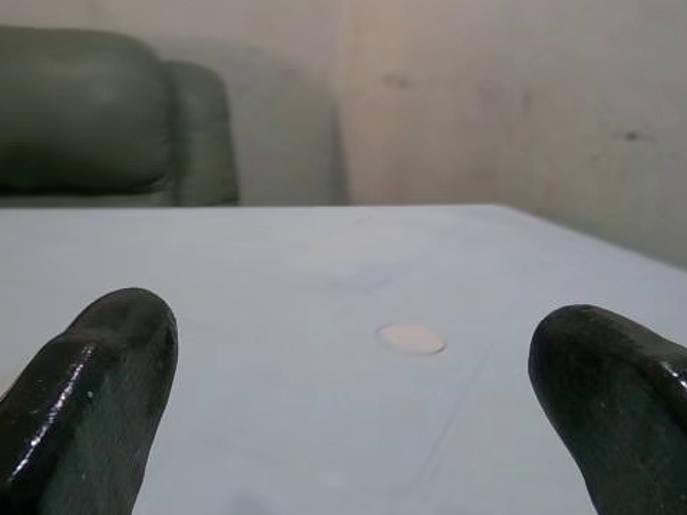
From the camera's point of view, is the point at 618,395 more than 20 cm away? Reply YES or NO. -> NO
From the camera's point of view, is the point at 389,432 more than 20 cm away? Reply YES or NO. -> YES
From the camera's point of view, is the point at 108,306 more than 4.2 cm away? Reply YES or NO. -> YES
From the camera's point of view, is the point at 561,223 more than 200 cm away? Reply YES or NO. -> NO
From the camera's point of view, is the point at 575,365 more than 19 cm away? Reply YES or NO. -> NO
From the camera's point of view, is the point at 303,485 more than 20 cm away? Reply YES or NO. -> YES
